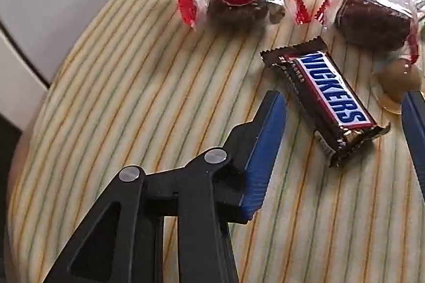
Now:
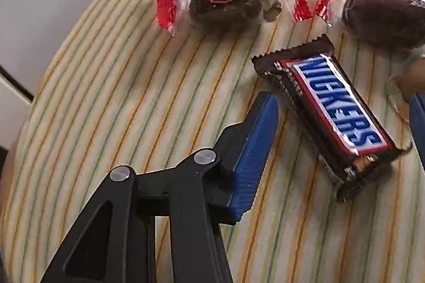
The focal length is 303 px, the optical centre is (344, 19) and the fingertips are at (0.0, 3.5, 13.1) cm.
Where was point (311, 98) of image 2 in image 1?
[310, 84]
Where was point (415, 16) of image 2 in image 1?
[395, 24]
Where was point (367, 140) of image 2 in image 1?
[355, 118]
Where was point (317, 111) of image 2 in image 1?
[315, 95]
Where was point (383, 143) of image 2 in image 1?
[368, 121]
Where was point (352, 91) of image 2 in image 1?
[343, 81]
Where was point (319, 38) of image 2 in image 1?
[315, 39]
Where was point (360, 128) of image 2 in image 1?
[350, 108]
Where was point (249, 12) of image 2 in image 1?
[258, 15]
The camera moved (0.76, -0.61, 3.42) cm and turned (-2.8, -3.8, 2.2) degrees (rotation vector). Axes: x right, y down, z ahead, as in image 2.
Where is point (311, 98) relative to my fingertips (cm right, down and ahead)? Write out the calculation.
Match in image 1: (310, 84)
Lens distortion: small
Corrected for the turn = (310, 84) rotated by (2.8, 3.8, -2.2) degrees = (333, 69)
Shift in y = 69 − 98 = -29 px
Pixels from centre = 69 − 19 = 50 px
Depth = (focal length × move down − pixels from centre × move ahead) / shift = (303 × (-0.61) − 50 × 3.42) / (-29) = (-184.83 − 171) / (-29) = -355.83 / (-29) = 12.3 cm
Right of the camera = (x − centre x) × depth / focal length = (311 − 344) × 12.3 / 303 = -1.3 cm
Down from the camera = (y − centre y) × depth / focal length = (98 − 19) × 12.3 / 303 = 3.2 cm
From the fingertips = (right, down, depth) − fingertips = (-1.3, 3.2, 12.3) − (0.0, 3.5, 13.1) = (-1.3, -0.3, -0.8) cm
If I closed now, would that point be between the fingertips? yes
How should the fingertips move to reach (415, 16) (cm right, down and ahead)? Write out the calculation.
Match in image 1: (395, 24)
Lens distortion: small
Corrected for the turn = (395, 24) rotated by (2.8, 3.8, -2.2) degrees = (416, 7)
Shift in y = 7 − 16 = -9 px, too small to triangulate
Depth ≈ 15.0 cm
Right of the camera = (x − centre x) × depth / focal length = (415 − 344) × 15.0 / 303 = 3.5 cm
Down from the camera = (y − centre y) × depth / focal length = (16 − 19) × 15.0 / 303 = -0.1 cm
From the fingertips = (right, down, depth) − fingertips = (3.5, -0.1, 15.0) − (0.0, 3.5, 13.1) = (3.5, -3.6, 1.9) cm
If I closed now, would that point be between the fingertips? no
